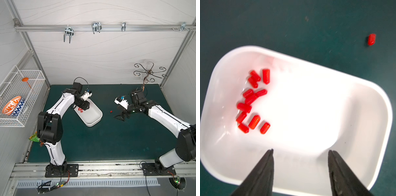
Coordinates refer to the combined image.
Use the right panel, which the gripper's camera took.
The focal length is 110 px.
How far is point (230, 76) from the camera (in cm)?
15.6
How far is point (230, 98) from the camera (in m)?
0.174
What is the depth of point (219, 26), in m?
0.185
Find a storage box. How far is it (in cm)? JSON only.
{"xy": [367, 119], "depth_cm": 19.3}
